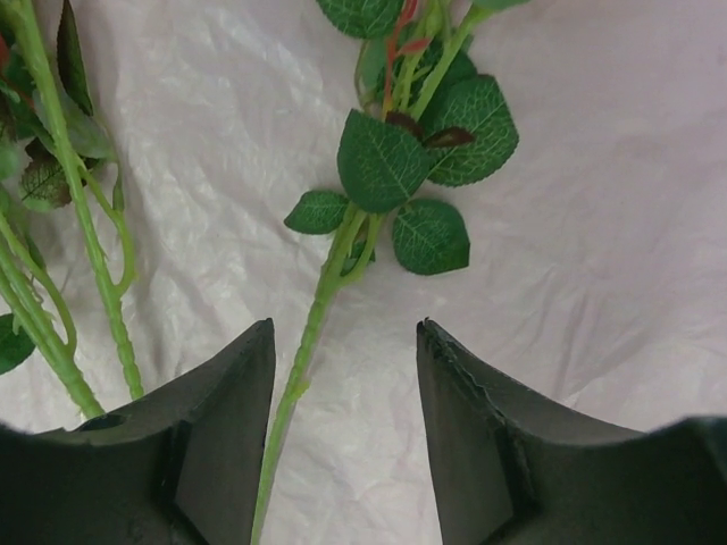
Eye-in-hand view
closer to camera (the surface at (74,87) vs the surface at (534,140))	the surface at (74,87)
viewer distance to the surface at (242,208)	19.5 centimetres
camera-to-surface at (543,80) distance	20.4 centimetres
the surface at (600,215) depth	21.3 centimetres
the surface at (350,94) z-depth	19.3 centimetres
